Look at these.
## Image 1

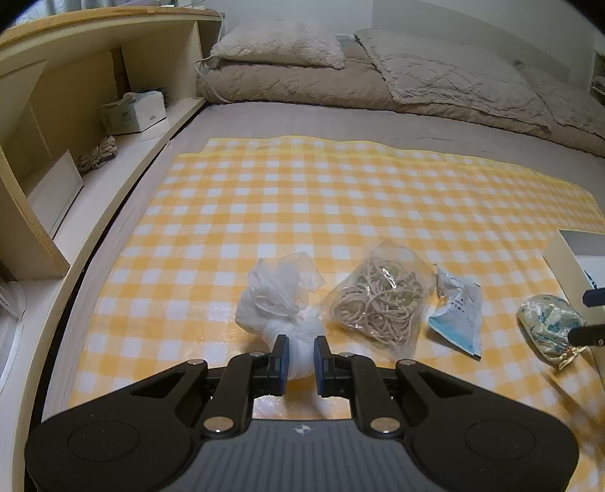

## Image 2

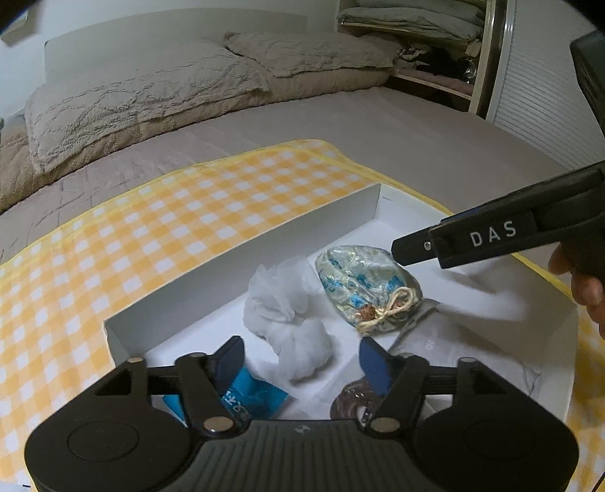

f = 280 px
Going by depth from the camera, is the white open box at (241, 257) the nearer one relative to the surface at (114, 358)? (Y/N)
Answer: N
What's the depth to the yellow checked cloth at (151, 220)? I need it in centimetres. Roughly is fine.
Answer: 31 centimetres
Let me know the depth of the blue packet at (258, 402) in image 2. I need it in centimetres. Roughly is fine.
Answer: 16 centimetres
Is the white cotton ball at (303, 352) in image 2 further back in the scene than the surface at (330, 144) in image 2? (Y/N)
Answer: N
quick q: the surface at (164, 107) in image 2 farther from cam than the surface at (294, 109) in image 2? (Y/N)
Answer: N
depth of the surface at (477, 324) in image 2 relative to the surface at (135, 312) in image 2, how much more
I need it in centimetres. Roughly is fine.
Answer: 6 centimetres
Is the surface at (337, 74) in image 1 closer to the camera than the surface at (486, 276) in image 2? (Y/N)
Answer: N
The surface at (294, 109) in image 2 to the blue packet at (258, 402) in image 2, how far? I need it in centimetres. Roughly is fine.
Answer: 79 centimetres
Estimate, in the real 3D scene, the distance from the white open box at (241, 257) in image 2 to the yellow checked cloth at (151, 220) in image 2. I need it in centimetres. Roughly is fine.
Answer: 18 centimetres
